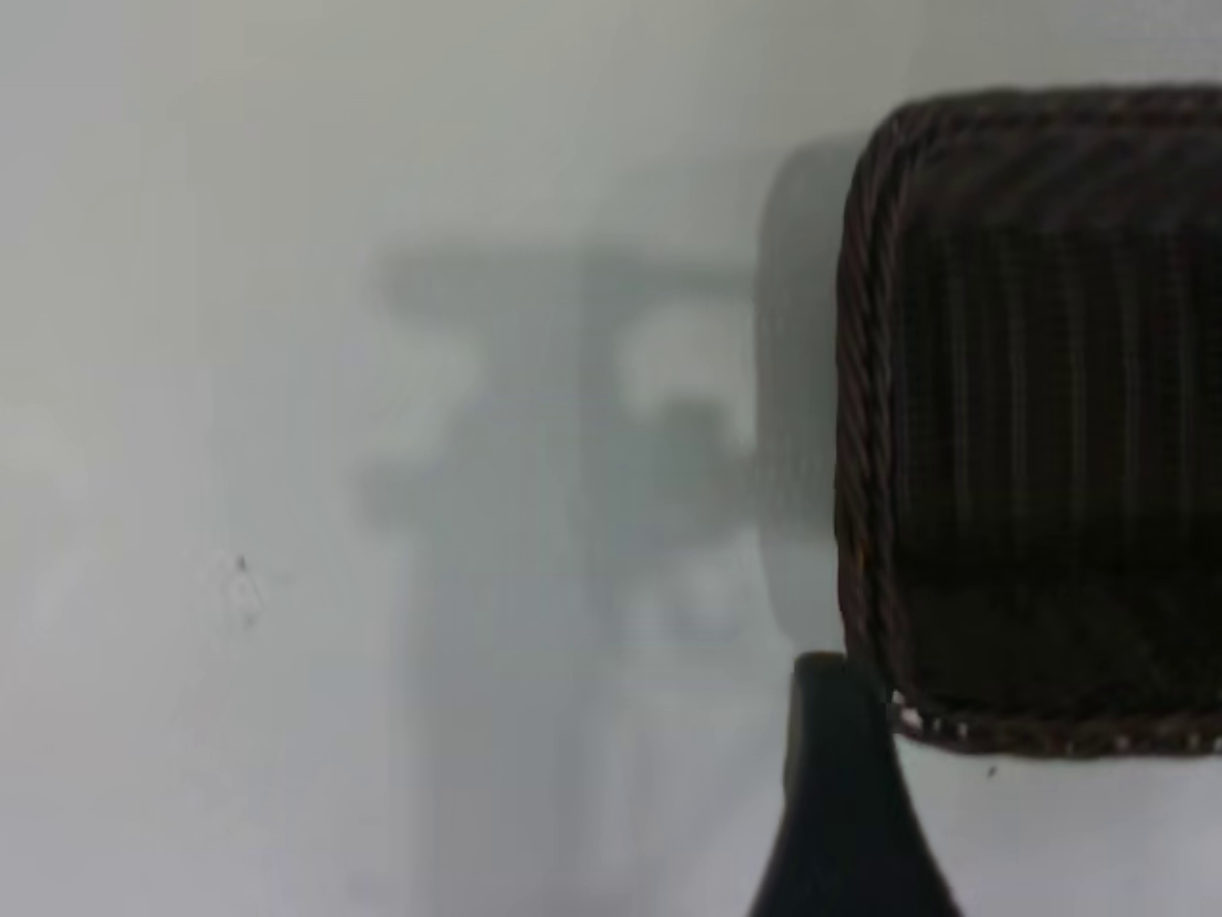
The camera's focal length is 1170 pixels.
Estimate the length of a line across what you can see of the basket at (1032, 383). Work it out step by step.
Physical size ≈ 18.9 cm
Edge pixels: (1028, 90), (1028, 753)
Size in the image = 753 - 90 = 663 px
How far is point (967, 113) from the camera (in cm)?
33.2
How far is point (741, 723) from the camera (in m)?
0.443
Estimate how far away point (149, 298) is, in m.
0.427
